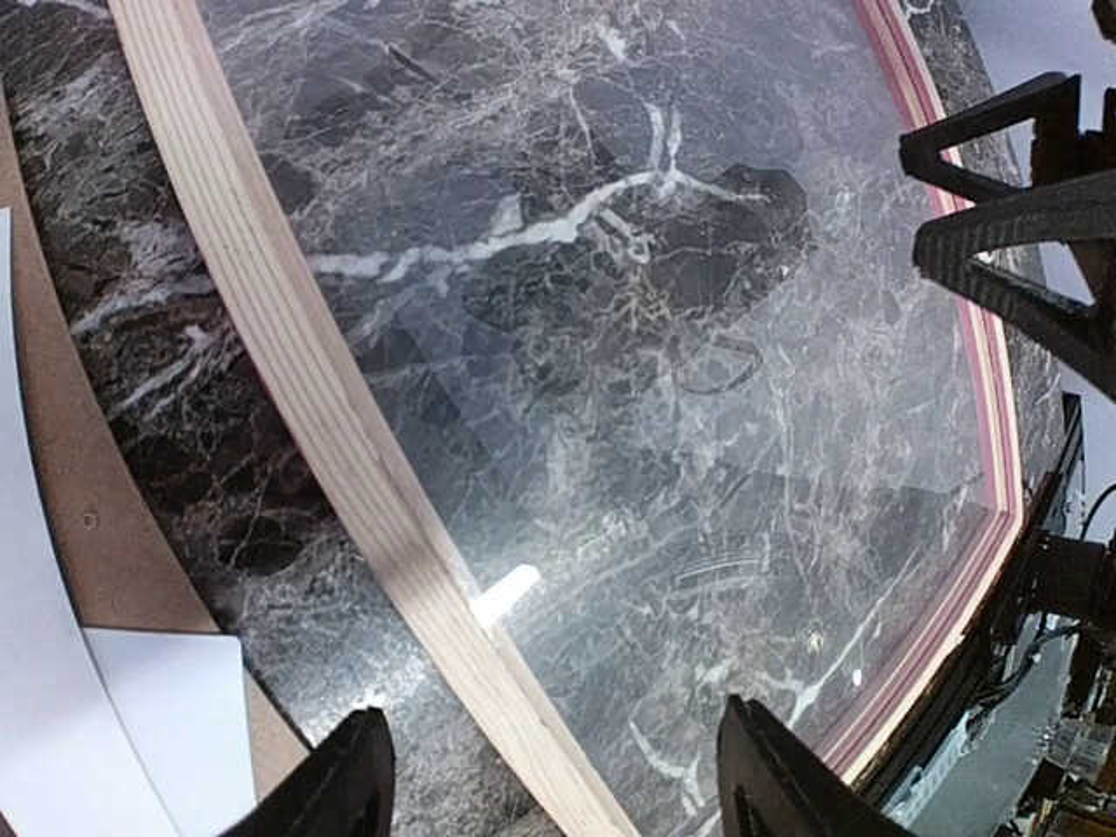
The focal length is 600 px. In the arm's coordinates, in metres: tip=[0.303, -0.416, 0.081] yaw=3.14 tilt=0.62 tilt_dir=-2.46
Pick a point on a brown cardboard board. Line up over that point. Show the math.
Brown cardboard board: pixel (122, 571)
Spot straight below the gripper: (464, 649)
Error right in the picture ≈ -0.076 m
Error up in the picture ≈ 0.022 m
Picture right, in the arm's axes = (cos(yaw), sin(yaw)) = (cos(3.14), sin(3.14)) = (-1.000, 0.002)
Picture up, in the arm's axes = (-sin(yaw), cos(yaw)) = (-0.002, -1.000)
Move = error right × picture right + error up × picture up = -0.076 × (-1.000, 0.002) + 0.022 × (-0.002, -1.000) = (0.076, -0.022) m
Goal = tip + move = (0.303, -0.416) + (0.076, -0.022) = (0.379, -0.438) m
Distance to move = √(0.076² + (-0.022)²) = 0.079 m
Lined up before the move (within 0.02 m)? 0.079 ≥ 0.02, so no
